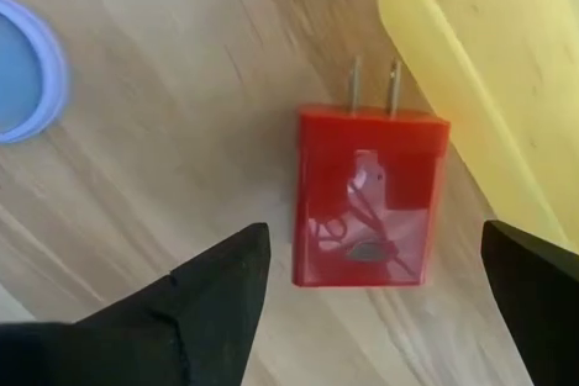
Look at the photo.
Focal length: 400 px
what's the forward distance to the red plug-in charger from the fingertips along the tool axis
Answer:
1.6 centimetres
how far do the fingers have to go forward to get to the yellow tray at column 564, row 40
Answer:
6.0 centimetres
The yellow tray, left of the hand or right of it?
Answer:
right
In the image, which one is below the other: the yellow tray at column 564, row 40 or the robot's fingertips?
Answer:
the robot's fingertips
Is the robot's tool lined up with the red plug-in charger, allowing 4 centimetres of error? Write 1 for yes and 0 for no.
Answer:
1
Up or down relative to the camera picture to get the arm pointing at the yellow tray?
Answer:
up
